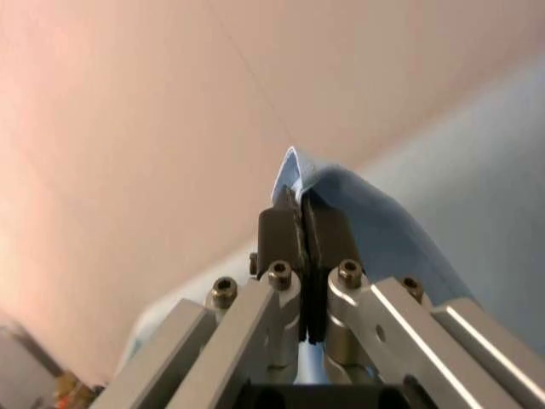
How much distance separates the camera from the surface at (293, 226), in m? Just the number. 0.120
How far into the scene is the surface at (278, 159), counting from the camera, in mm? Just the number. 630
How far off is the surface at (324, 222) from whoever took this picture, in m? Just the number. 0.121
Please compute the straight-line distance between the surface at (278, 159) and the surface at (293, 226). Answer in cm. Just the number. 51.7
